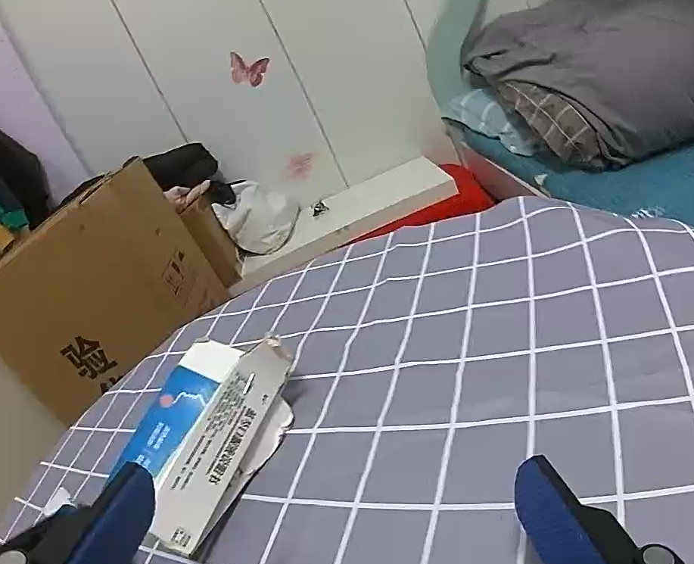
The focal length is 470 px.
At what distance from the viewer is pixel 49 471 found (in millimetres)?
280

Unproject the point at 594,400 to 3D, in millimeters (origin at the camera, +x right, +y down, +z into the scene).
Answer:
(97, 44, 159)

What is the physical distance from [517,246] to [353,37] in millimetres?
1254

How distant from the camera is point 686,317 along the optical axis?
166mm

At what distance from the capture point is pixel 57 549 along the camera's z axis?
0.210ft

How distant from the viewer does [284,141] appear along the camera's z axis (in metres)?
1.42

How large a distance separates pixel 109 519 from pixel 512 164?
1.15 m

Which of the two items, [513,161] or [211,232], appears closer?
[513,161]

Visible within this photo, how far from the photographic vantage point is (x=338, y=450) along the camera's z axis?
19.5cm

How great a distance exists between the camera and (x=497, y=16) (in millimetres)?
1266

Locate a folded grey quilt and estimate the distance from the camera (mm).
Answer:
(635, 70), 748 mm

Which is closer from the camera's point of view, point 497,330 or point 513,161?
point 497,330

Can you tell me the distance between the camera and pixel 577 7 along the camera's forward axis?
108.1 cm

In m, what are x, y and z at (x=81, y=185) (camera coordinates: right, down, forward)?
(-0.840, -0.331, 1.300)

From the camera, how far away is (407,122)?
4.682 ft

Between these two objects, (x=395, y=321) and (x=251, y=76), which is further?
(x=251, y=76)

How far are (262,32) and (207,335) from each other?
121.8 centimetres

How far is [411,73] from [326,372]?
1.33 meters
